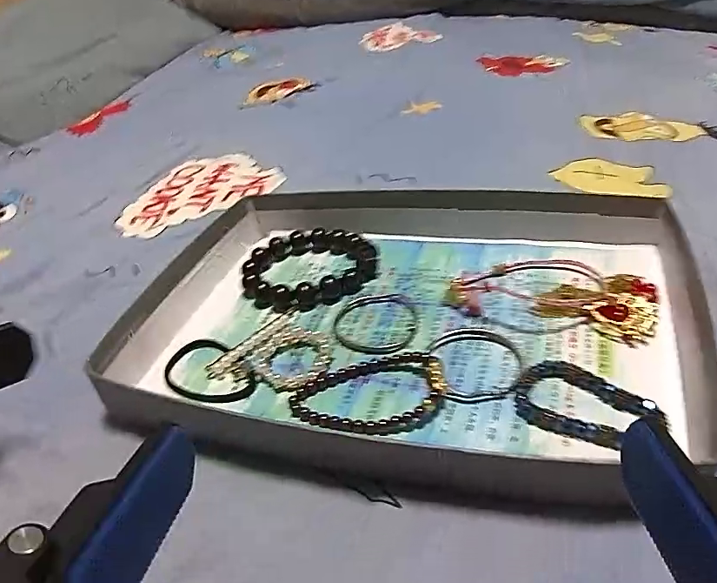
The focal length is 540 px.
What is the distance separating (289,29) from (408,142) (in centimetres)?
80.0

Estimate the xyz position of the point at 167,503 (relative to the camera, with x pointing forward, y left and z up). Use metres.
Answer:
(0.097, 0.039, -0.042)

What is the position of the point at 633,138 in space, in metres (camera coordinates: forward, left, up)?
(0.442, -0.257, 0.144)

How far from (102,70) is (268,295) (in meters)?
0.831

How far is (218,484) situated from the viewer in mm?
223

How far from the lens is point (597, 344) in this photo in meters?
0.249

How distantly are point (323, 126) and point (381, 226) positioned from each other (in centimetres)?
26.3

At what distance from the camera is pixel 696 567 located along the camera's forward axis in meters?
0.067

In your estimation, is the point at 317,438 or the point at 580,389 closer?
the point at 317,438

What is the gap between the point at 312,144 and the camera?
1.758 feet

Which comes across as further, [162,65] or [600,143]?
[162,65]

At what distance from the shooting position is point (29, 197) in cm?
55.3

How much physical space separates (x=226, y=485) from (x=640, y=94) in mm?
601

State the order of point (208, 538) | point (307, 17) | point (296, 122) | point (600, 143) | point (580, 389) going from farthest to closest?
1. point (307, 17)
2. point (296, 122)
3. point (600, 143)
4. point (580, 389)
5. point (208, 538)

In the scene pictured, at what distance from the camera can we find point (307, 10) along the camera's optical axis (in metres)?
1.105

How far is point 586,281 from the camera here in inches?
11.34

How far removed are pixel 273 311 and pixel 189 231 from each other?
15.2 centimetres

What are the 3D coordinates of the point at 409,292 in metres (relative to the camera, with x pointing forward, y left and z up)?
(0.313, -0.030, -0.001)

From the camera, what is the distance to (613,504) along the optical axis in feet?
0.571

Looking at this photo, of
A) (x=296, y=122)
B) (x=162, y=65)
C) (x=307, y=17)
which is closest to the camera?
(x=296, y=122)

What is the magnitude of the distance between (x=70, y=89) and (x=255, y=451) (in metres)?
0.858

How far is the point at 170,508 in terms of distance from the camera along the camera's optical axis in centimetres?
9.9

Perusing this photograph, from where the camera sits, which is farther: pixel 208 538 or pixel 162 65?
pixel 162 65
